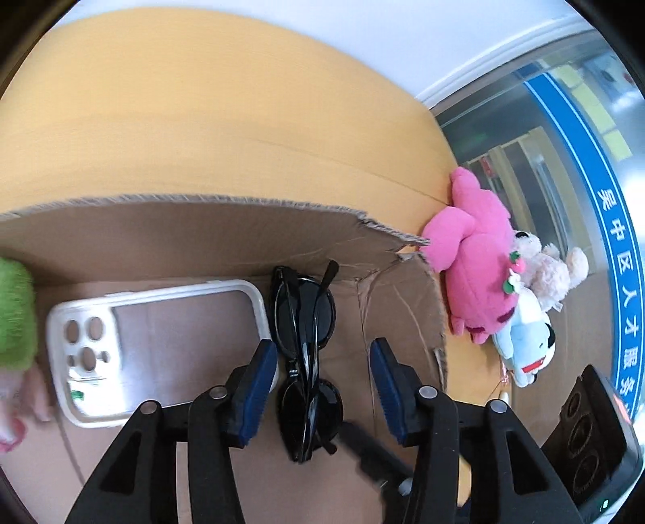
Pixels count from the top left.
### the pink plush toy at pixel (471, 262) vs the cardboard box at pixel (226, 238), which is further away
pink plush toy

### Camera distance of the white phone case at pixel (161, 346), in cm? Number only.
12.8

### Next, the distance between the cardboard box at pixel (226, 238) and the wooden tabletop at pixel (201, 120). [cm] Number only.
16.1

### Distance, pixel (245, 403) to the pink plush toy at pixel (471, 262), in cm? Number only.
30.1

